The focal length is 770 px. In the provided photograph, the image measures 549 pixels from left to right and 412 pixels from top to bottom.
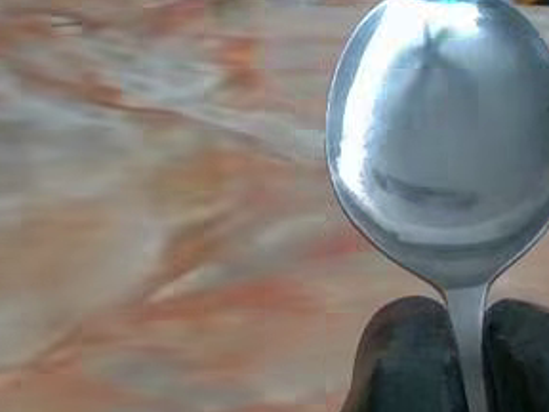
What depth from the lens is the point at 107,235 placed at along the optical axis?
0.333 meters

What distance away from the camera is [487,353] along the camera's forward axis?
8.9cm

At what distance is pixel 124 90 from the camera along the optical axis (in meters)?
0.500

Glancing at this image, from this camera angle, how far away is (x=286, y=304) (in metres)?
0.282

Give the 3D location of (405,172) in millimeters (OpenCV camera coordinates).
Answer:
(21, -5, 122)

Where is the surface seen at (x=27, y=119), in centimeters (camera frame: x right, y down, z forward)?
(-13.5, -4.7, 45.7)

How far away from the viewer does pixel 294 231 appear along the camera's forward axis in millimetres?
330

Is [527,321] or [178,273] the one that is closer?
[527,321]

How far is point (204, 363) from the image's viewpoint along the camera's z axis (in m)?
0.254

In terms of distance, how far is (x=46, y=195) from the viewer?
1.210ft

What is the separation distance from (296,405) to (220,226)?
12.0 centimetres

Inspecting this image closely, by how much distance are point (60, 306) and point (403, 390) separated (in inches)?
9.22

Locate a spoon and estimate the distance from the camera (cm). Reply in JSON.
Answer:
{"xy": [448, 142], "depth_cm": 12.2}

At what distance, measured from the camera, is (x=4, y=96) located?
493 mm

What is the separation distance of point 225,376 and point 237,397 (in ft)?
0.037

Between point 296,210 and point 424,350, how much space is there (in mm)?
272

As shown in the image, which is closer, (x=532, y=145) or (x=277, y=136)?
(x=532, y=145)

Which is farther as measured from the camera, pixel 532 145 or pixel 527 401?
pixel 532 145
